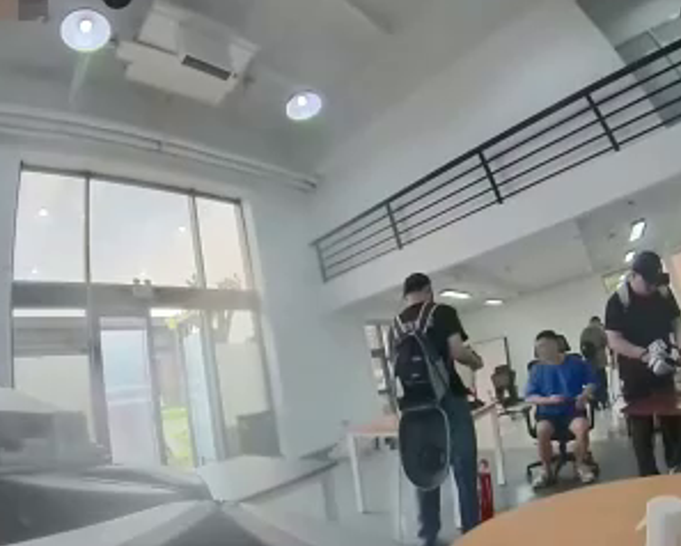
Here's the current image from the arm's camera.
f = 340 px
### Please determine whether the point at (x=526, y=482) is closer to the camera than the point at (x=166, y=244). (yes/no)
Yes.

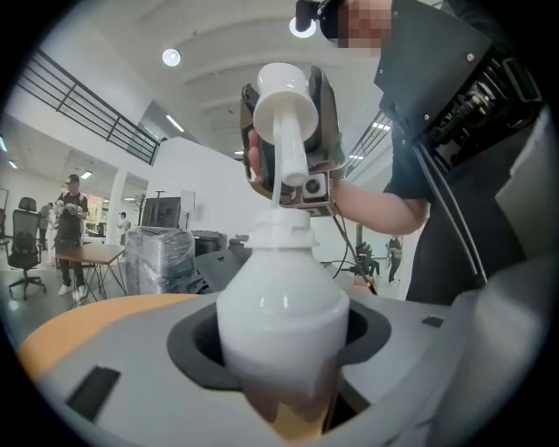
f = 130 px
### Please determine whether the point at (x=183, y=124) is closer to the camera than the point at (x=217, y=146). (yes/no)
Yes.

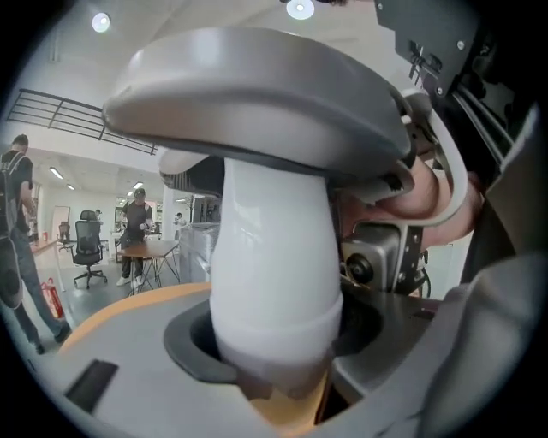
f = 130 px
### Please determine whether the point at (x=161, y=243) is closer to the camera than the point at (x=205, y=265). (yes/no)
No.

